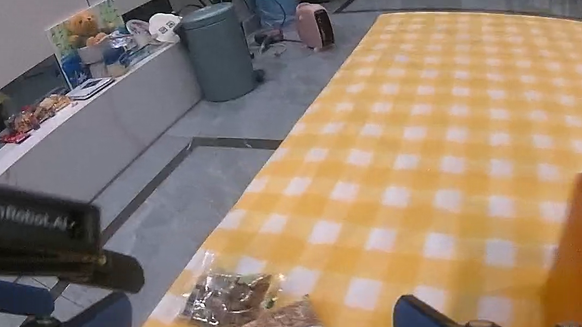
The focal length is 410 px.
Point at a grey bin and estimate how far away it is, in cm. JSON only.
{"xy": [213, 37], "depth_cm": 154.3}
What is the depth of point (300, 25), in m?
1.95
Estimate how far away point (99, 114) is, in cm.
134.1
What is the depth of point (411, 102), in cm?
52.8
